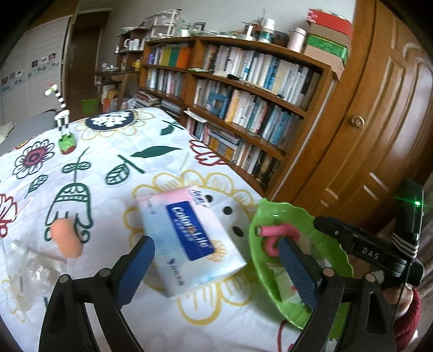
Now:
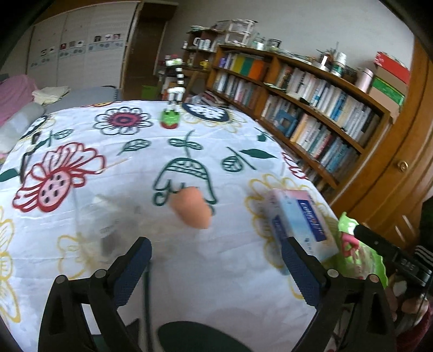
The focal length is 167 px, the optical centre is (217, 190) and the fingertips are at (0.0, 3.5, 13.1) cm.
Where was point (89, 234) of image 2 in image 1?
[14, 275]
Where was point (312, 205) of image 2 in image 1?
[197, 206]
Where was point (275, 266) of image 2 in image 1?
[155, 289]
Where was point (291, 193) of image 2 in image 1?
[163, 197]
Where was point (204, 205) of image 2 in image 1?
[72, 234]
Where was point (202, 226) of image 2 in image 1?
[71, 255]
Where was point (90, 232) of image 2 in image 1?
[14, 273]
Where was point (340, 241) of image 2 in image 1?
[259, 240]
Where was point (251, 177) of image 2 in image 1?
[137, 184]
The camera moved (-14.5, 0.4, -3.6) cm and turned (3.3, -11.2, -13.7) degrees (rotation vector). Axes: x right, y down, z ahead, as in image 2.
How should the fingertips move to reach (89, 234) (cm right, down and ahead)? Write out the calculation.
Match in image 1: (14, 275)
Lens distortion: too large to triangulate
Depth ≈ 15.2 cm
Right of the camera ≈ -15.4 cm
Down from the camera ≈ 5.2 cm
From the fingertips = (right, down, depth) − fingertips = (-15.4, 5.2, 15.2) − (0.0, 3.5, 13.1) = (-15.4, 1.7, 2.1) cm
Is that point where the fingertips would close? no
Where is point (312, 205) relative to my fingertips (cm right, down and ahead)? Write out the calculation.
Match in image 1: (197, 206)
Lens distortion: too large to triangulate
Depth ≈ 23.8 cm
Right of the camera ≈ 15.3 cm
Down from the camera ≈ 2.4 cm
From the fingertips = (right, down, depth) − fingertips = (15.3, 2.4, 23.8) − (0.0, 3.5, 13.1) = (15.3, -1.1, 10.7) cm
Is that point where the fingertips would close? no
